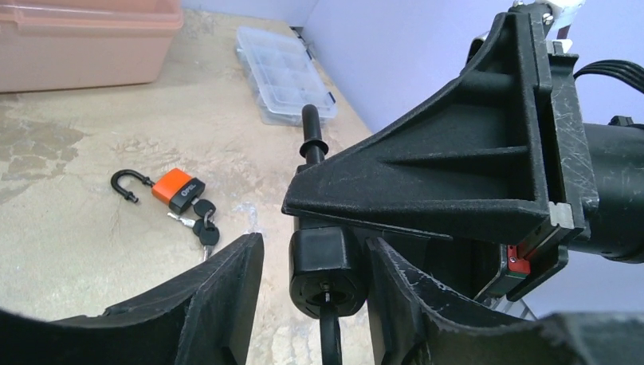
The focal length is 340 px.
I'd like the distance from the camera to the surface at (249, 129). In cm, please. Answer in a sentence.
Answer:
I'd say 53.8 cm.
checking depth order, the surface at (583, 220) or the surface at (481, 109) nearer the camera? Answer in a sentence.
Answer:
The surface at (583, 220) is nearer.
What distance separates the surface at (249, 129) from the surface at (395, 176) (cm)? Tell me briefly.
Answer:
Best guess: 44.9 cm.
